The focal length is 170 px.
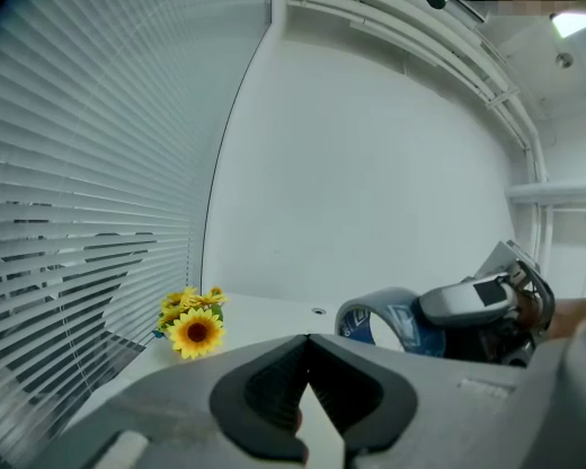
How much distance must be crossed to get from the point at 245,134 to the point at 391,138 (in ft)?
2.543

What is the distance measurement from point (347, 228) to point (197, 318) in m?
0.691

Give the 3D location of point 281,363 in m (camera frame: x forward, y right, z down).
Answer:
(0.066, -0.006, 0.059)

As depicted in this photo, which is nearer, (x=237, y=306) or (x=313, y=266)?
(x=237, y=306)

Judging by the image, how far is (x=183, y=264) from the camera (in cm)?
53.4

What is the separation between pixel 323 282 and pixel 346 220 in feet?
1.022

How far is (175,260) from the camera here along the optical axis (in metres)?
0.485

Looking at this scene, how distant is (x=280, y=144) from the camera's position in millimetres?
748

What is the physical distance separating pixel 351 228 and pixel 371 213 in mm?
132

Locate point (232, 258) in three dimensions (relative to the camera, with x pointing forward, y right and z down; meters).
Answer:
(0.736, -0.271, 0.107)

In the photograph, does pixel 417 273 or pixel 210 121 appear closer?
pixel 210 121

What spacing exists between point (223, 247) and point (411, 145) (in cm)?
115.8

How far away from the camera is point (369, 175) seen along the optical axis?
785mm

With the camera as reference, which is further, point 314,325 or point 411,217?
point 411,217

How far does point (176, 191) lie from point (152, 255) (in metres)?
0.195

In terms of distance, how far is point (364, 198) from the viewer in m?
0.782

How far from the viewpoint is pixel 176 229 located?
47.4cm

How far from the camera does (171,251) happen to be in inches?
18.19

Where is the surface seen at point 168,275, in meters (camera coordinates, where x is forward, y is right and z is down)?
(0.451, -0.385, 0.122)

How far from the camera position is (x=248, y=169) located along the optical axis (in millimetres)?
736

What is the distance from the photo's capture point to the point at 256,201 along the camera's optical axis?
2.440 ft
